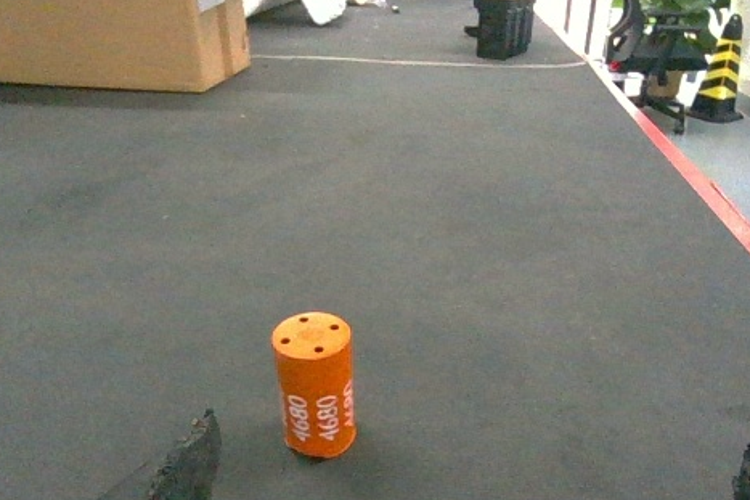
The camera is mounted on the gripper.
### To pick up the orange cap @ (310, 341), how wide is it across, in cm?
about 4 cm

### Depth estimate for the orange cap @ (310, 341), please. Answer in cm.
about 36 cm

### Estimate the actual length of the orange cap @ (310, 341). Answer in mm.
about 86 mm

